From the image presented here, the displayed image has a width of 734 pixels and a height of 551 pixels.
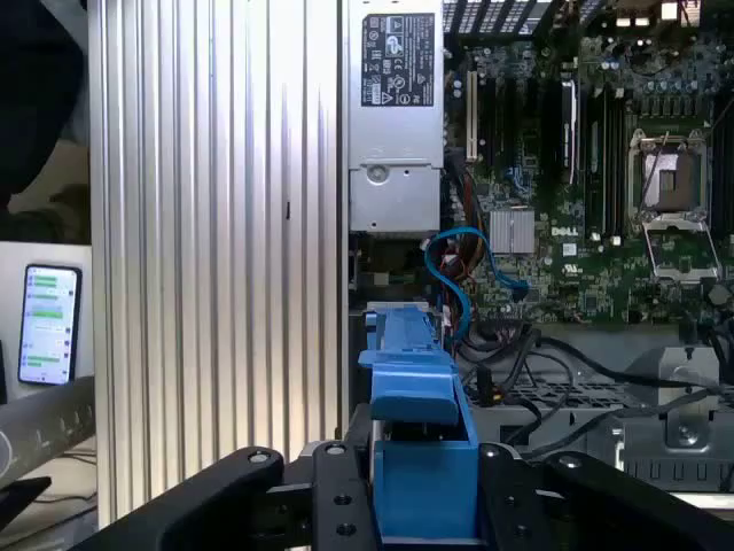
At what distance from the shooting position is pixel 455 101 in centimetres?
44.6

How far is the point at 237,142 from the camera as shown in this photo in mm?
485

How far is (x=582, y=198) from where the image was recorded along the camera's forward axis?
0.451 metres

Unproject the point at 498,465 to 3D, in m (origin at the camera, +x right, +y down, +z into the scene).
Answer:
(0.033, 0.046, 0.114)

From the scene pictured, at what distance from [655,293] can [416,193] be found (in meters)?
0.296

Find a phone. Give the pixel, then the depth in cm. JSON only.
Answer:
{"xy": [48, 325], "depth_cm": 59.6}

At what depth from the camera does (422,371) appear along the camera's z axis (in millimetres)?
120

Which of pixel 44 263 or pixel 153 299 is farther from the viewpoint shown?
pixel 44 263

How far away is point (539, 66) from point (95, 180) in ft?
1.573

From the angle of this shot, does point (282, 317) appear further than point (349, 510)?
Yes

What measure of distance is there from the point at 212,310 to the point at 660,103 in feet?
1.645

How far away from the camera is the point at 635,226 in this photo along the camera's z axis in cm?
44.9

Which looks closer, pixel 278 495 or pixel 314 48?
pixel 278 495

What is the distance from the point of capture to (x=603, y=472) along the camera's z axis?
108 millimetres

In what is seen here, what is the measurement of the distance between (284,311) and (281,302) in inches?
0.43

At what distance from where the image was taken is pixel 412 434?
119mm

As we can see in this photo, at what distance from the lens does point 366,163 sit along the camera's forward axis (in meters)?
0.313

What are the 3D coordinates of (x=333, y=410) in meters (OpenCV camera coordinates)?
(-0.035, 0.139, 0.490)
